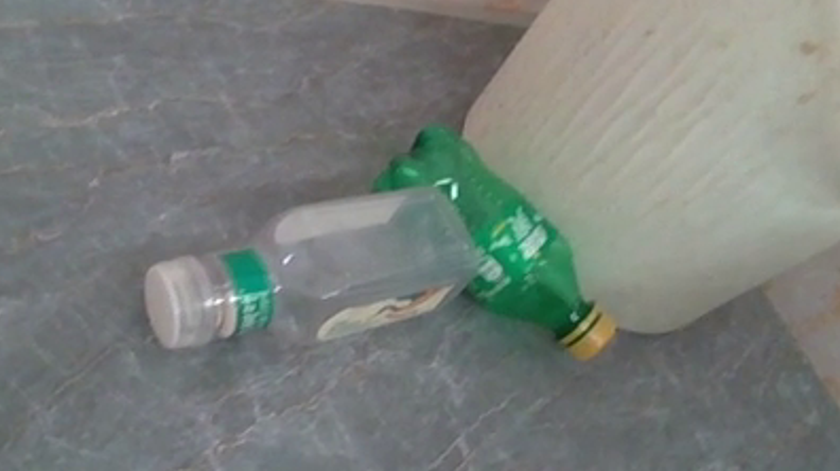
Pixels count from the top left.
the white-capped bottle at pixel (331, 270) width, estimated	6.6 centimeters.
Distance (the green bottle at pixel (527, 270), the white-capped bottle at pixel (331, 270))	12.8 centimeters.
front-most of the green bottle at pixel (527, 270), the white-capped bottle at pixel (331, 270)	The white-capped bottle.
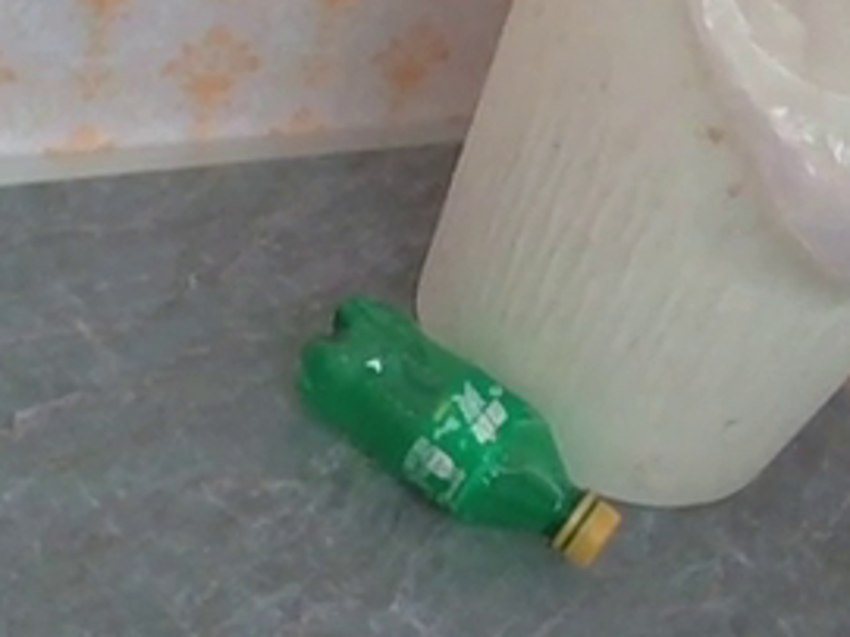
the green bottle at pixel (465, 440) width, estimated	6.0 centimeters.
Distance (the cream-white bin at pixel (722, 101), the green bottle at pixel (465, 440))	18.6 centimeters.
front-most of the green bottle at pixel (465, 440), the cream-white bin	The cream-white bin.
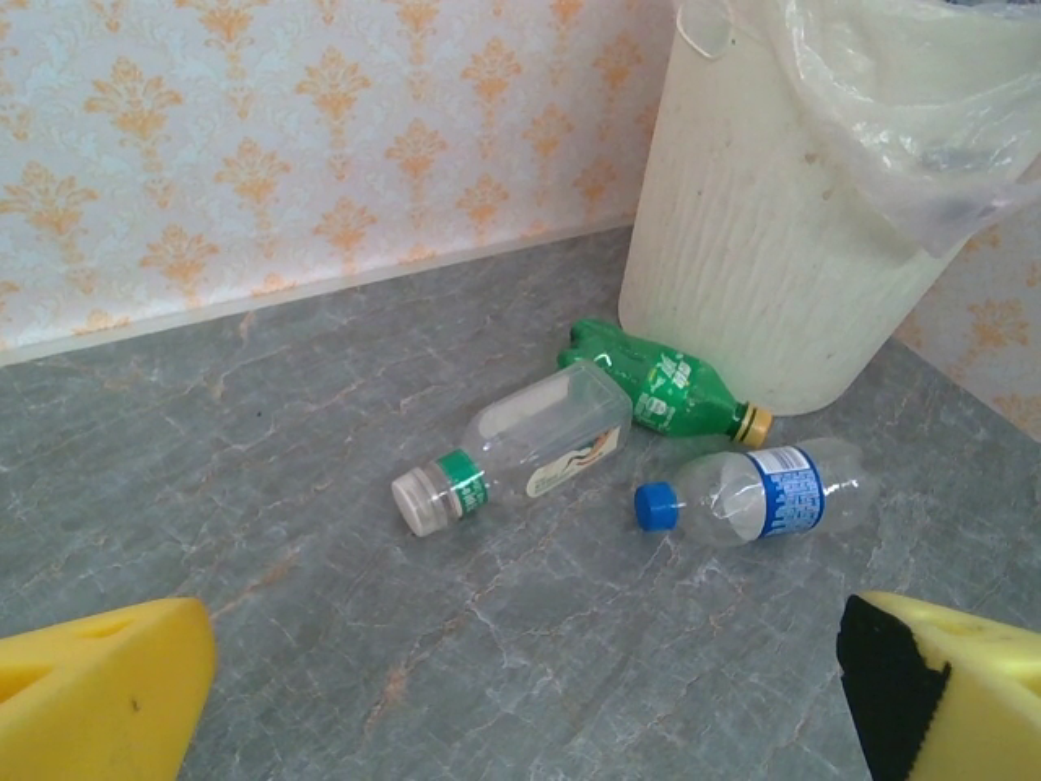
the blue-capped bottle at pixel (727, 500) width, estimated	5.3 centimeters.
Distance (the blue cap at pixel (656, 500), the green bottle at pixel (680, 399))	9.0 centimeters.
